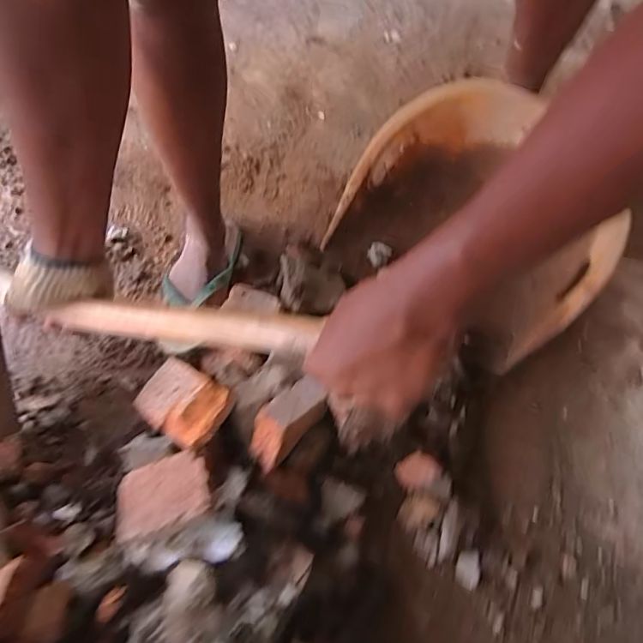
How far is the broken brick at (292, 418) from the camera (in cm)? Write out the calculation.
Endpoints: (318, 382), (252, 455)
True size ≈ 13.3 cm
Size in the image = sqrt((318 - 252)^2 + (455 - 382)^2) = 98 px
Focal length ≈ 480 px
Distance = focal length * true size / size in the image = 480 * 13.3 / 98 = 65.1 cm
